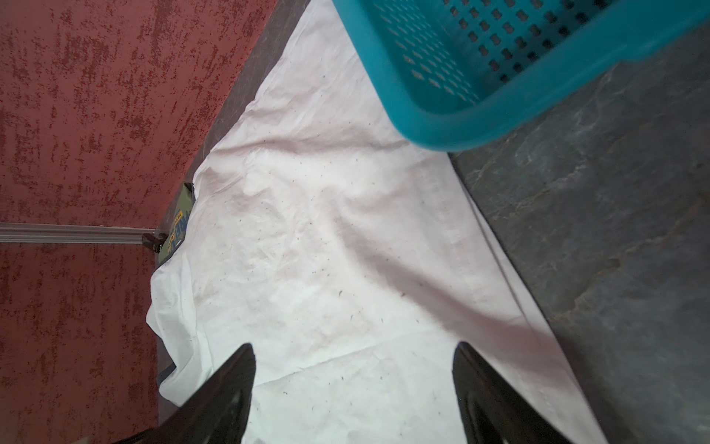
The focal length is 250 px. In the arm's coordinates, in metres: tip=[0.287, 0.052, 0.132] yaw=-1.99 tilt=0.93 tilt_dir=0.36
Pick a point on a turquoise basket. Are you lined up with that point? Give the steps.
Turquoise basket: pixel (469, 65)
Spot straight below the gripper: (460, 309)
Offset right in the picture ≈ 0.020 m
Offset up in the picture ≈ 0.167 m
Picture right, in the arm's axes = (cos(yaw), sin(yaw)) = (cos(-1.99), sin(-1.99)) = (-0.407, -0.913)
Picture up, in the arm's axes = (-sin(yaw), cos(yaw)) = (0.913, -0.407)
Move = offset right · picture right + offset up · picture up = 0.020 · (-0.407, -0.913) + 0.167 · (0.913, -0.407) = (0.144, -0.086) m
Goal = tip + move = (0.287, 0.052) + (0.144, -0.086) = (0.431, -0.034) m
Distance to move = √(0.144² + (-0.086)²) = 0.168 m
Lined up (within 0.02 m)? 0.168 ≥ 0.02, so no
